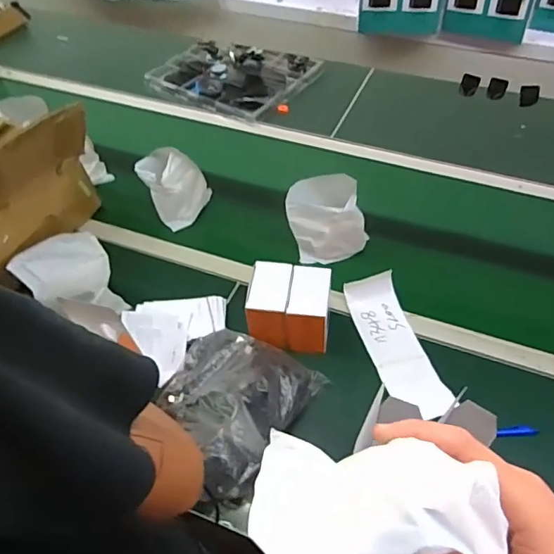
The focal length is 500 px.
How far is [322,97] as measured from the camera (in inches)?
53.16

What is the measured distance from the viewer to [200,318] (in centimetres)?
88.0

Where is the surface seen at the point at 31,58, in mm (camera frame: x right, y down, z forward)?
(-739, -657, 1570)

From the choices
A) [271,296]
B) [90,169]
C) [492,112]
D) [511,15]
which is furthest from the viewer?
[492,112]

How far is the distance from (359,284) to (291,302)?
172 millimetres

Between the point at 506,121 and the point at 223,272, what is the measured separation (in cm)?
83.5

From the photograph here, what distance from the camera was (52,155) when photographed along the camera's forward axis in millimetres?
896

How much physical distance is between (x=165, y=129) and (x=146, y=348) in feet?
1.842

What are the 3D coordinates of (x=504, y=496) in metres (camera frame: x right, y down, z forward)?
(0.111, 0.107, 0.238)

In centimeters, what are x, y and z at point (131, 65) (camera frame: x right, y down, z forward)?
(-46.4, -67.4, 164.6)

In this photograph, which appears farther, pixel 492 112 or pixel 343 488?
pixel 492 112

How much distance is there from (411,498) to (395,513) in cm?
1.0

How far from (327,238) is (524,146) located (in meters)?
0.694

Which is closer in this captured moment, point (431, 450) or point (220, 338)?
point (431, 450)

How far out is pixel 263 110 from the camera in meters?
1.297

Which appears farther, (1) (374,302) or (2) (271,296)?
(1) (374,302)

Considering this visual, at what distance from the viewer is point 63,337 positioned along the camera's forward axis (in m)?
0.302

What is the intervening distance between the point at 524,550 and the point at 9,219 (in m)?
0.906

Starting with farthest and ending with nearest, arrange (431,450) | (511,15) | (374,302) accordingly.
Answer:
(374,302)
(511,15)
(431,450)

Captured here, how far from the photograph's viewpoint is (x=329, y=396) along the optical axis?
80.1 centimetres

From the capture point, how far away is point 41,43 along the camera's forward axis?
1.549 meters

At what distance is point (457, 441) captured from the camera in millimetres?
254

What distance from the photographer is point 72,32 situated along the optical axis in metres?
1.539
